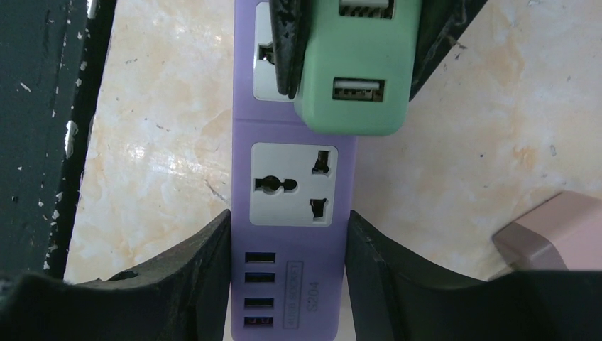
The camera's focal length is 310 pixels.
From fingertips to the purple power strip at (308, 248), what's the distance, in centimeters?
~3.0 centimeters
